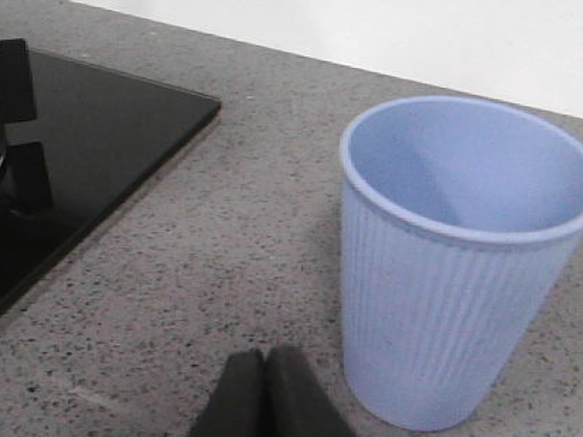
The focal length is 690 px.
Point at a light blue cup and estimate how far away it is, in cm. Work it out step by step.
Location: (473, 198)
Endpoints: (345, 373), (512, 108)
Span in the image = sqrt((512 - 345)^2 + (373 - 108)^2) = 313 px
Real span: about 11.9 cm
Distance from the camera = focal length * real span / span in the image = 690 * 11.9 / 313 = 26.2 cm
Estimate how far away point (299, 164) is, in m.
0.414
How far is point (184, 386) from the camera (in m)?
0.279
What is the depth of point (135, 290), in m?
0.322
